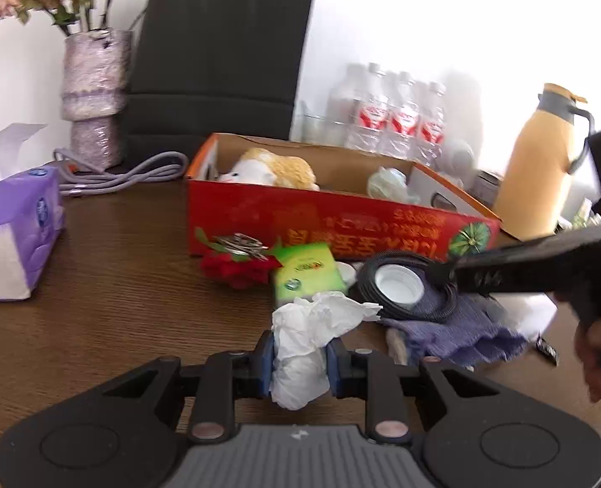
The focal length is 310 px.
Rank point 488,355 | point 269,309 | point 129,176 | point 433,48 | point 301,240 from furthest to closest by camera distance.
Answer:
point 433,48
point 129,176
point 301,240
point 269,309
point 488,355

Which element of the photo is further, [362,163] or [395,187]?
[362,163]

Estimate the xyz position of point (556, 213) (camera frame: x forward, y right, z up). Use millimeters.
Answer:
(444, 479, 66)

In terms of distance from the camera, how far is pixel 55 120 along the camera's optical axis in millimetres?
457

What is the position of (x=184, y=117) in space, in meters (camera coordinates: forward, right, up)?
(0.418, -0.170, 0.189)

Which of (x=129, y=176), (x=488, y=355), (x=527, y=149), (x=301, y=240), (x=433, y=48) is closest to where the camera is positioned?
(x=488, y=355)

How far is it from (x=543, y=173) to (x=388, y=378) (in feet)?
1.82

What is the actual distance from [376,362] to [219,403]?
5.2cm

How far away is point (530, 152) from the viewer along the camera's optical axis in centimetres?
43.9

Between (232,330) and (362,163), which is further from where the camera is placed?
(362,163)

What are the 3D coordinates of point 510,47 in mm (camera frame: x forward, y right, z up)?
(491, 474, 458)

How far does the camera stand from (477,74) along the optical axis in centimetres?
52.8

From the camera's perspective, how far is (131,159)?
42.8 cm

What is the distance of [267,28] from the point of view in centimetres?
37.2

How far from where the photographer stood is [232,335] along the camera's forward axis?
0.649ft

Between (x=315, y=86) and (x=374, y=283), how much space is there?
430 mm

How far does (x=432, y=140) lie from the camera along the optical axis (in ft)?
1.76

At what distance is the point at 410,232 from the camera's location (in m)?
0.29

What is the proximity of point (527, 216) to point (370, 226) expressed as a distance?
15.54 inches

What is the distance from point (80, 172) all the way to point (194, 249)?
0.33 metres

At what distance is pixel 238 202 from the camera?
0.25m

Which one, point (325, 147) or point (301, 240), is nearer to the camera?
point (301, 240)

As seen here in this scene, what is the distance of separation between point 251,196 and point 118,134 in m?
0.36
